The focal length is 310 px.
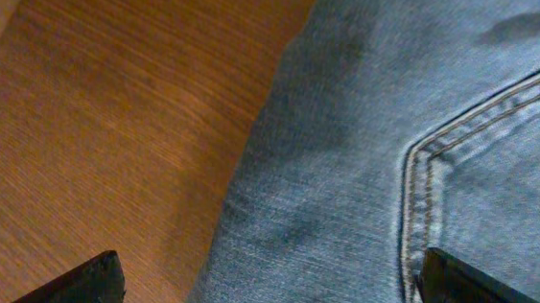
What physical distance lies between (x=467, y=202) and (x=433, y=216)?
18 mm

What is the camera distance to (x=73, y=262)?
17.6 cm

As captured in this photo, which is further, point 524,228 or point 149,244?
point 149,244

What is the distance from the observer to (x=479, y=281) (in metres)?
0.070

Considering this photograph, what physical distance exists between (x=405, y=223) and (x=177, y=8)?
6.59 inches

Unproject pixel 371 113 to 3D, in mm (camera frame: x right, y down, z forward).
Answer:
(48, -18, 147)

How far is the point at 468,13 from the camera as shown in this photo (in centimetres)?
14.3

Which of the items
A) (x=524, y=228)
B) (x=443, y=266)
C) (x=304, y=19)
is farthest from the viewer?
(x=304, y=19)

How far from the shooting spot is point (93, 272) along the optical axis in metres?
0.081

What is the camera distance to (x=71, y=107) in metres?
0.182

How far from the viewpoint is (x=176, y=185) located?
173 mm

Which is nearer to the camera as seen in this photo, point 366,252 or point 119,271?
point 119,271

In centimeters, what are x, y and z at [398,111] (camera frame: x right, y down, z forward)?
(6.0, -1.9, 14.5)

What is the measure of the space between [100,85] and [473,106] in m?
0.198

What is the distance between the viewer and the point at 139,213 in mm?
174

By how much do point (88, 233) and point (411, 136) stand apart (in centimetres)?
18.0

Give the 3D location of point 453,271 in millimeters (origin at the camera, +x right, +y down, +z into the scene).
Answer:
(47, 31, 78)

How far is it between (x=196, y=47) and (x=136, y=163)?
0.074 m

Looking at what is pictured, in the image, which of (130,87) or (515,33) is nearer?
(515,33)

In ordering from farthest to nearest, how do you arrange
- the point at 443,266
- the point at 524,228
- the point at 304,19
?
1. the point at 304,19
2. the point at 524,228
3. the point at 443,266

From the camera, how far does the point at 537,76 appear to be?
0.458 ft

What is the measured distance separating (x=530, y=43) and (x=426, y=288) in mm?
125

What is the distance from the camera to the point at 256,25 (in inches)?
6.89
